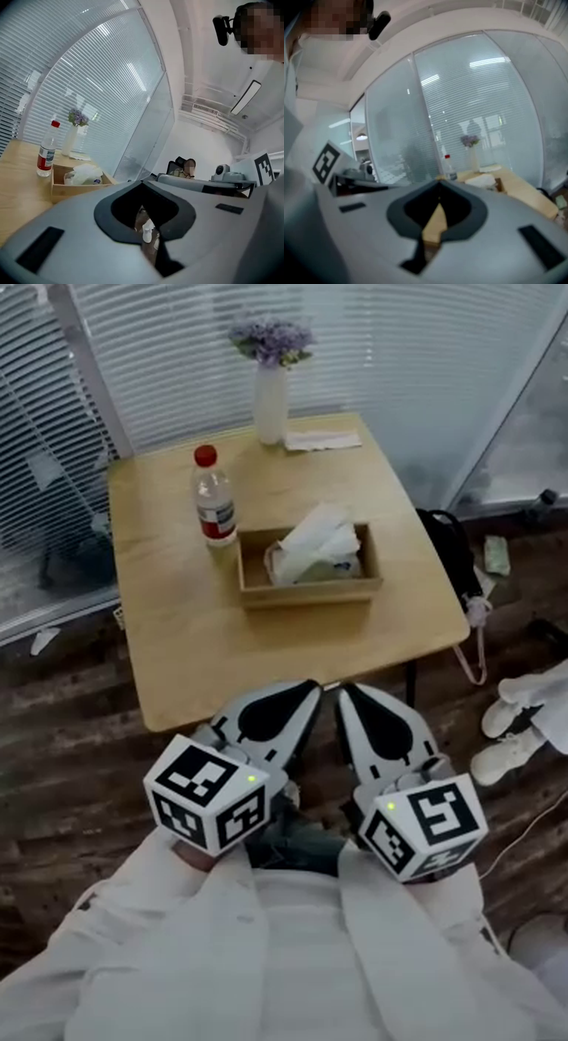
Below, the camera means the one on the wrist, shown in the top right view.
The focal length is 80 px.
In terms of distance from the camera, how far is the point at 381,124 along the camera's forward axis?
1.108 meters

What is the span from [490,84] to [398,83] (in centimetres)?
106.5

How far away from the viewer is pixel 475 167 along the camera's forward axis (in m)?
0.565

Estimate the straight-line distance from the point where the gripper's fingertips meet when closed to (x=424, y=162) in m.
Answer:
0.769

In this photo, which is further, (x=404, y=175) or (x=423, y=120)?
(x=404, y=175)

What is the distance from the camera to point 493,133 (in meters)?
0.568

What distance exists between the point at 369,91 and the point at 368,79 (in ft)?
1.051

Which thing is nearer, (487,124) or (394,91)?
(487,124)

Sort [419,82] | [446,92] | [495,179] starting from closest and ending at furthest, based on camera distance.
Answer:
[495,179] < [446,92] < [419,82]

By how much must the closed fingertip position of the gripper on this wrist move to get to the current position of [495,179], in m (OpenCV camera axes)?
(0.292, 0.120, 0.169)

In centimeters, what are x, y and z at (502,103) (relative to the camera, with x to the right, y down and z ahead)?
(65.2, -34.0, 50.3)

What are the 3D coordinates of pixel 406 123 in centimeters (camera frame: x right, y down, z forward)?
(-22.2, -20.0, 92.0)

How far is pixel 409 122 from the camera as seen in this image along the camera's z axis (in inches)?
35.60

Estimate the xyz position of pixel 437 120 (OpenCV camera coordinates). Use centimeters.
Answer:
(11.1, -21.0, 77.1)

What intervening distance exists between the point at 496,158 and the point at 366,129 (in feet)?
5.858

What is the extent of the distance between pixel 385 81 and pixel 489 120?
1.459 m

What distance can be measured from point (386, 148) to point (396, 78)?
97.1 centimetres

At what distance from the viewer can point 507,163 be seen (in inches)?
20.53

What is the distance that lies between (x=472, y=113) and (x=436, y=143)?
43.2 centimetres

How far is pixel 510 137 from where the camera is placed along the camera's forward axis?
496 millimetres

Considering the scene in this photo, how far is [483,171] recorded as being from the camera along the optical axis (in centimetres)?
52.1

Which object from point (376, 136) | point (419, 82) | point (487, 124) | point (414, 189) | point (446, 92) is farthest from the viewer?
point (376, 136)

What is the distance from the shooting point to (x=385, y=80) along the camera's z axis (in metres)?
1.063

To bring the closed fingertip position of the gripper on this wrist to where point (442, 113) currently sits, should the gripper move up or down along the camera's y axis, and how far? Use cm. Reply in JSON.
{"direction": "up", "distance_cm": 31.5}

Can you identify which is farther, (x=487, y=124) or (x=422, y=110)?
(x=422, y=110)

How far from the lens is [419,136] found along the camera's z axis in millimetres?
860

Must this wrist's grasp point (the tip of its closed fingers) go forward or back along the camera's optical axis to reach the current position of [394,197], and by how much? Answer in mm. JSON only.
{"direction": "back", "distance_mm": 46}
